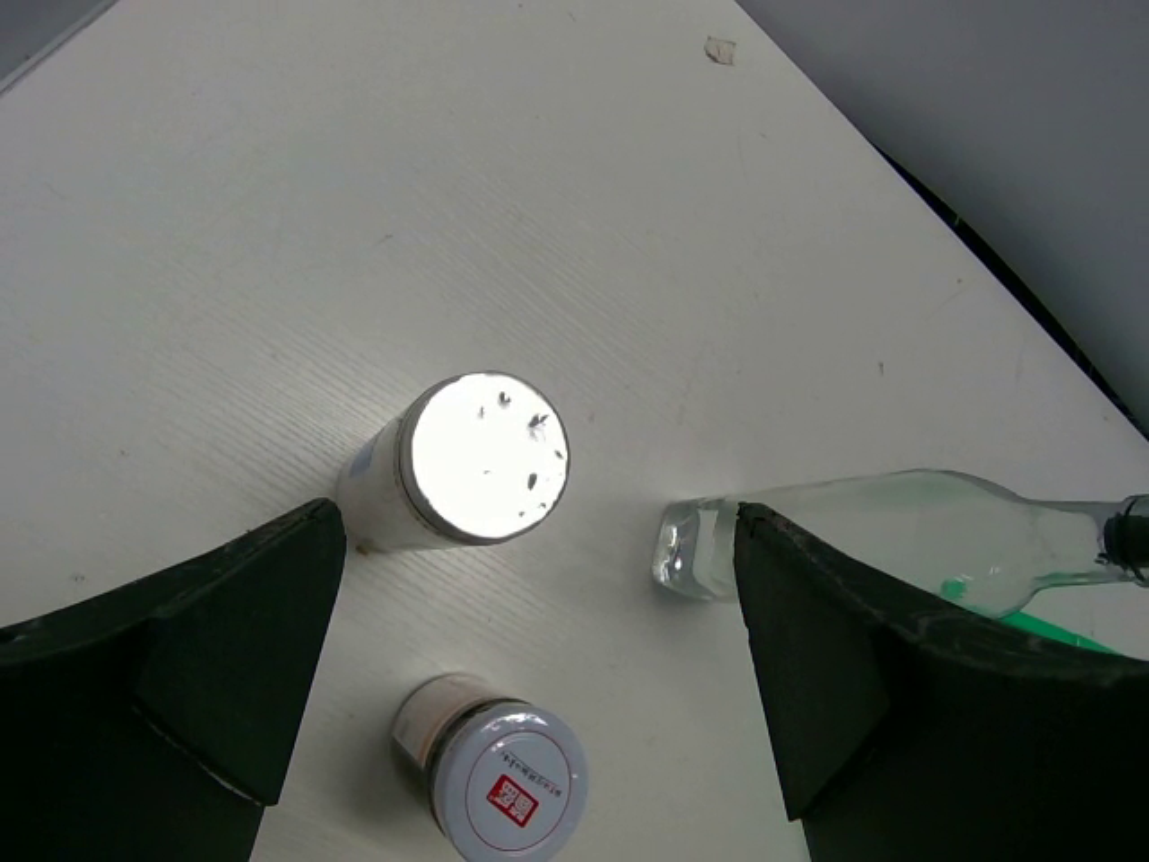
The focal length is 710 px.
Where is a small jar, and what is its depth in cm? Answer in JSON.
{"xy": [499, 764], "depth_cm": 27.1}
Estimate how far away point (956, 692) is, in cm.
6.5
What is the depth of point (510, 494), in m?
0.235
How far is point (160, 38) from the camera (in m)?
0.351
